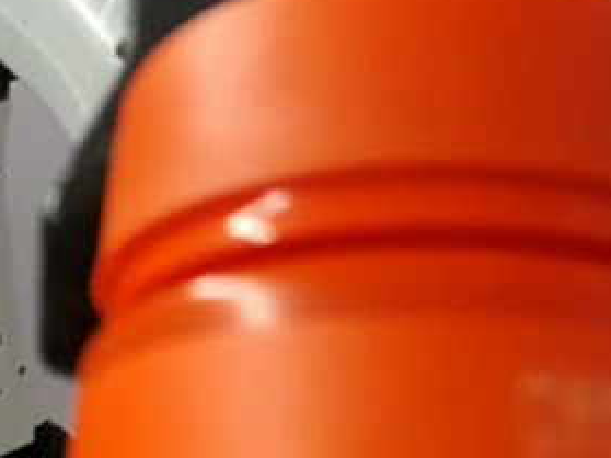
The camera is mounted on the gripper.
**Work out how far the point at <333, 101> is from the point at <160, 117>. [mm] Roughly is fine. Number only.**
14

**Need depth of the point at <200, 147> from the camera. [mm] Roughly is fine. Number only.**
67

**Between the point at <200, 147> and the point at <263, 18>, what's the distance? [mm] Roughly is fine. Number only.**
9

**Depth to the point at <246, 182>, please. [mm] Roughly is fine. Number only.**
63

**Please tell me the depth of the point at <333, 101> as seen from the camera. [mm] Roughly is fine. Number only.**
63

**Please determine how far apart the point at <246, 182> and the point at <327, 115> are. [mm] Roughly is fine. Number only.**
6

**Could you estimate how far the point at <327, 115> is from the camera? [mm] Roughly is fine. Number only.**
63

